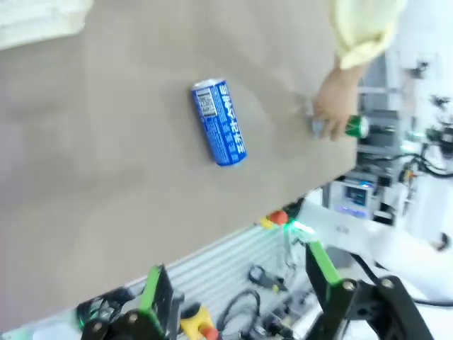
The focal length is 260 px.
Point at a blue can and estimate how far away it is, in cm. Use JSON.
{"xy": [211, 92], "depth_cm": 36.7}
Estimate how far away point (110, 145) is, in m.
0.315
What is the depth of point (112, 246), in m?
0.343
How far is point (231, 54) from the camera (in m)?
0.424
